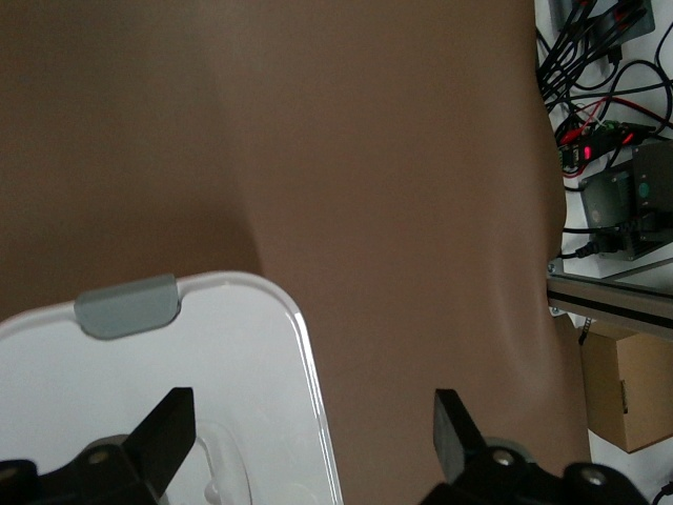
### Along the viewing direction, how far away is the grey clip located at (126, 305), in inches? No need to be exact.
Approximately 11 inches.

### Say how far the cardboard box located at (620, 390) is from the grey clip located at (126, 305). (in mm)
Approximately 601 millimeters.

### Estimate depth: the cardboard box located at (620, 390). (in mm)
Approximately 539 millimeters.

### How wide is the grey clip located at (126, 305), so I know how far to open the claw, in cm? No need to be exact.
Approximately 3 centimeters.

